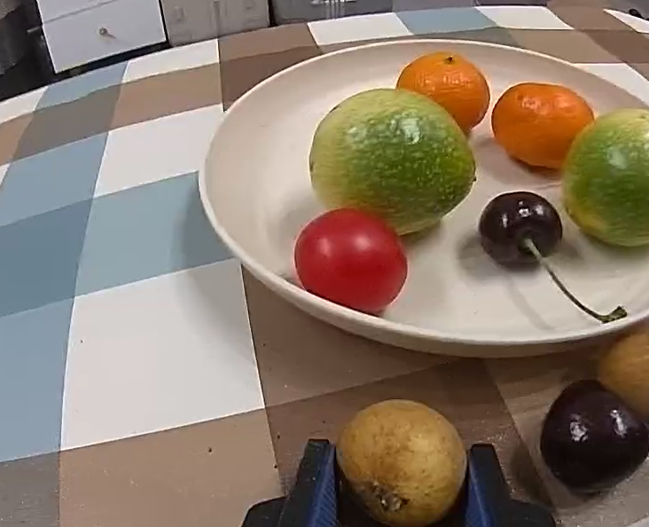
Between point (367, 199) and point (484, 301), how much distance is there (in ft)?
0.159

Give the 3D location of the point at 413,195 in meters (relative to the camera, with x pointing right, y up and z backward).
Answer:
(0.026, 0.021, -0.162)

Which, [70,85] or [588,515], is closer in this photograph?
[588,515]

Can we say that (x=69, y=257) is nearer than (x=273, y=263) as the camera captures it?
No

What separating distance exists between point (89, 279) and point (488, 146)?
17.3 centimetres

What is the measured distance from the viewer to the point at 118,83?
328 millimetres

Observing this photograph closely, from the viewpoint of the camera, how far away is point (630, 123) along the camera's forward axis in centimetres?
15.4

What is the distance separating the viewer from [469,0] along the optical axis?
181.6cm

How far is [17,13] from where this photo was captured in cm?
130.9

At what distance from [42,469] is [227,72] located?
0.252 meters

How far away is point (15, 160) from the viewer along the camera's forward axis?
0.276 metres

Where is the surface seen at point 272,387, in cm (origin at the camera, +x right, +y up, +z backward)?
(-1.5, -3.5, -15.4)

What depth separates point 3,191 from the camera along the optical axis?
0.830 feet

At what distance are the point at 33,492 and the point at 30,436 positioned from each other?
0.78 inches

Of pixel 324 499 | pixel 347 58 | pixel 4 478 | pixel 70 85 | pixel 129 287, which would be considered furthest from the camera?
pixel 70 85

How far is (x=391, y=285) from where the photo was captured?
5.99 inches

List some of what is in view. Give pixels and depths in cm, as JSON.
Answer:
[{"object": "small brown fruit", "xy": [643, 365], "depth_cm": 11.9}, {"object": "dark cherry", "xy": [594, 436], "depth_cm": 11.0}, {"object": "yellow-brown fruit", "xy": [403, 462], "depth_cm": 10.3}, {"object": "plate", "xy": [458, 281], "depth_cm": 17.2}]

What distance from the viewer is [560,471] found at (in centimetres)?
11.4
